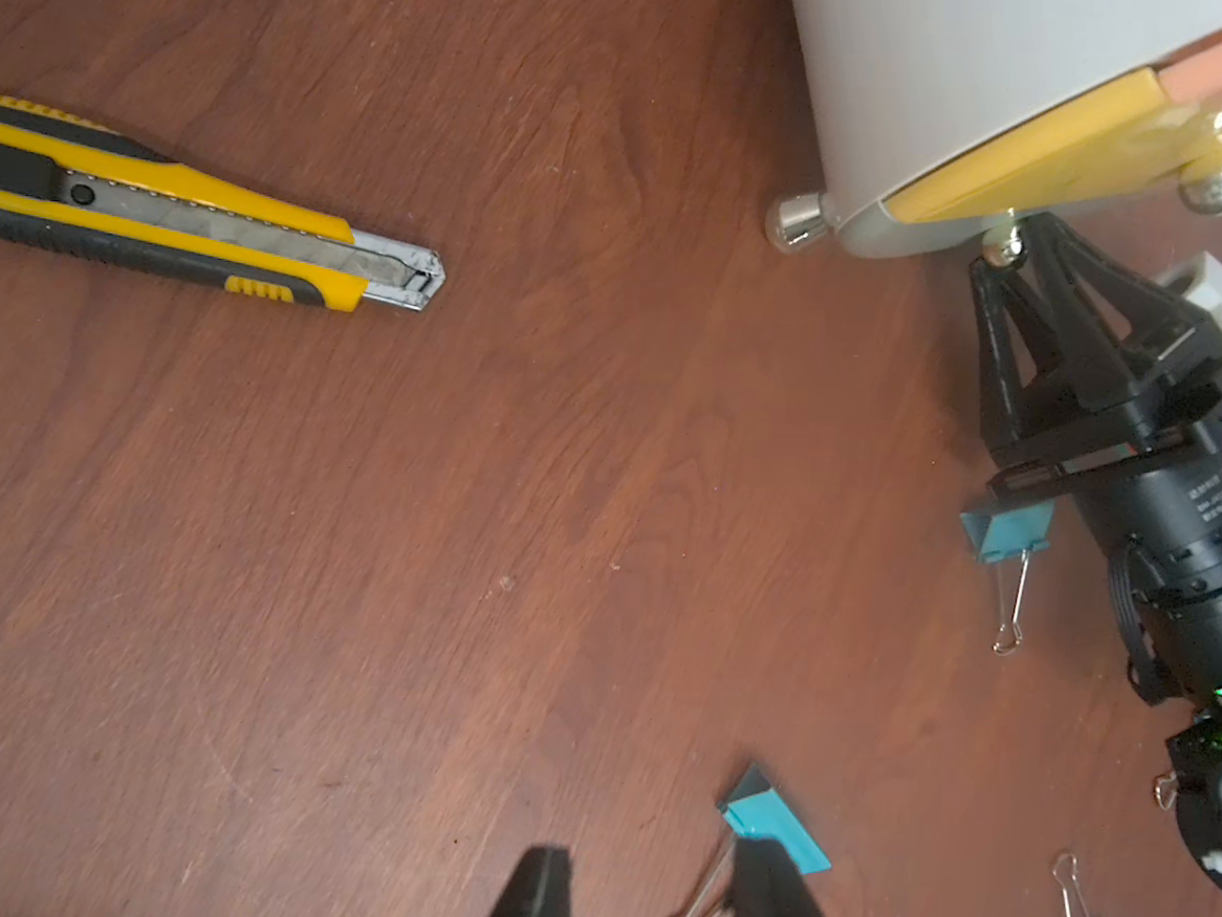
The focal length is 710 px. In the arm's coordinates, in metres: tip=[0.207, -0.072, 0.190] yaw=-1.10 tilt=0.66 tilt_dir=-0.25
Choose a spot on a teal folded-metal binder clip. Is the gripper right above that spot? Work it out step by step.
Teal folded-metal binder clip: pixel (1005, 532)
Where the gripper would land: (433, 617)
Error right in the image ~ 0.292 m
Error up in the image ~ 0.018 m
Image right, in the arm's axes = (cos(yaw), sin(yaw)) = (cos(-1.10), sin(-1.10)) = (0.454, -0.891)
Image up, in the arm's axes = (-sin(yaw), cos(yaw)) = (0.891, 0.454)
Move = error right * image right + error up * image up = 0.292 * (0.454, -0.891) + 0.018 * (0.891, 0.454) = (0.149, -0.252) m
New position = tip + move = (0.207, -0.072) + (0.149, -0.252) = (0.356, -0.324) m
Length of the move = sqrt(0.149**2 + (-0.252)**2) = 0.293 m
Lined up (within 0.02 m)? 0.293 >= 0.02, so no
